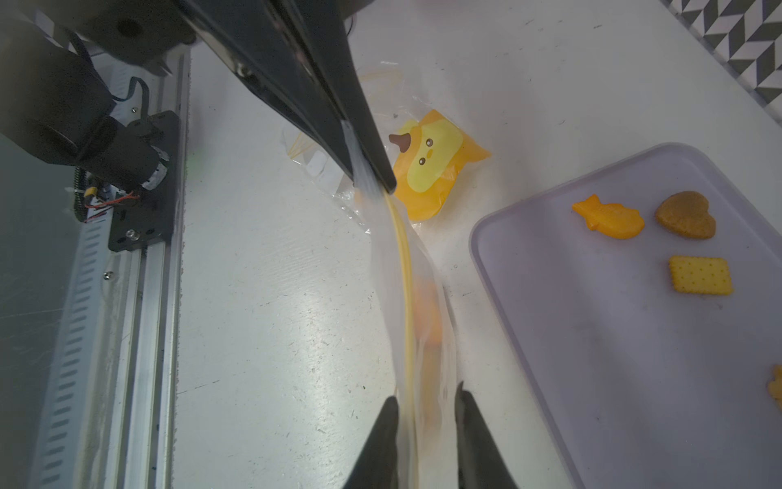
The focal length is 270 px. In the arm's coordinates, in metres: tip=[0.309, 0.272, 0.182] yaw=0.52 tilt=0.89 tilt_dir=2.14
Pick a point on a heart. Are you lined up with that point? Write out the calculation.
Heart: pixel (682, 214)
Going straight down, the gripper lands at: (417, 410)
Gap right in the picture ~ 0.266 m
Gap up in the picture ~ 0.155 m
Picture right, in the arm's axes = (cos(yaw), sin(yaw)) = (cos(0.52), sin(0.52)) = (0.868, 0.497)
Picture up, in the arm's axes = (-sin(yaw), cos(yaw)) = (-0.497, 0.868)
Move = gap right * picture right + gap up * picture up = 0.266 * (0.868, 0.497) + 0.155 * (-0.497, 0.868) = (0.154, 0.267) m
Goal = tip + move = (0.309, 0.272) + (0.154, 0.267) = (0.463, 0.539) m
Length of the move = sqrt(0.154**2 + 0.267**2) = 0.308 m
Lined up (within 0.02 m)? 0.308 >= 0.02, so no
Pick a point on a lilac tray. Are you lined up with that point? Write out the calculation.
Lilac tray: pixel (647, 364)
Going straight down, the gripper lands at: (417, 410)
Gap right in the picture ~ 0.203 m
Gap up in the picture ~ 0.026 m
Picture right, in the arm's axes = (cos(yaw), sin(yaw)) = (cos(0.52), sin(0.52)) = (0.868, 0.497)
Picture up, in the arm's axes = (-sin(yaw), cos(yaw)) = (-0.497, 0.868)
Move = gap right * picture right + gap up * picture up = 0.203 * (0.868, 0.497) + 0.026 * (-0.497, 0.868) = (0.163, 0.123) m
Goal = tip + move = (0.309, 0.272) + (0.163, 0.123) = (0.472, 0.395) m
Length of the move = sqrt(0.163**2 + 0.123**2) = 0.204 m
Lined up (within 0.02 m)? 0.204 >= 0.02, so no
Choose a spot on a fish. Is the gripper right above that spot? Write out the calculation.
Fish: pixel (617, 221)
Going straight down, the gripper lands at: (417, 410)
Gap right in the picture ~ 0.203 m
Gap up in the picture ~ 0.152 m
Picture right, in the arm's axes = (cos(yaw), sin(yaw)) = (cos(0.52), sin(0.52)) = (0.868, 0.497)
Picture up, in the arm's axes = (-sin(yaw), cos(yaw)) = (-0.497, 0.868)
Move = gap right * picture right + gap up * picture up = 0.203 * (0.868, 0.497) + 0.152 * (-0.497, 0.868) = (0.101, 0.233) m
Goal = tip + move = (0.309, 0.272) + (0.101, 0.233) = (0.410, 0.505) m
Length of the move = sqrt(0.101**2 + 0.233**2) = 0.254 m
Lined up (within 0.02 m)? 0.254 >= 0.02, so no
